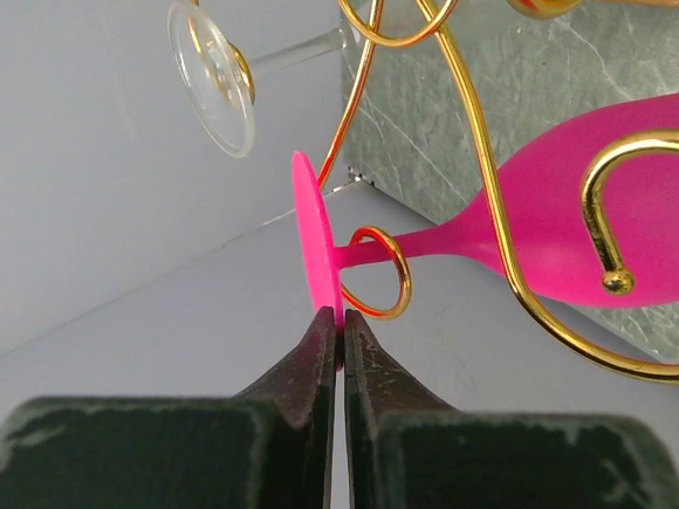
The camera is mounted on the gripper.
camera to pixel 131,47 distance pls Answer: 47.6 cm
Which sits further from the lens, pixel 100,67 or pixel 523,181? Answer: pixel 100,67
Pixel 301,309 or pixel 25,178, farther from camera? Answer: pixel 301,309
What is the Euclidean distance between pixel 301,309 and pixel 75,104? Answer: 32.8 cm
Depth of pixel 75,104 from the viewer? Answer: 46.8 cm
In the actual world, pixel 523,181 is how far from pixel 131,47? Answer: 46.4 cm
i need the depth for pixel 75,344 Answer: 54.1 cm
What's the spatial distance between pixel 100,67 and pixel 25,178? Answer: 13.7 cm
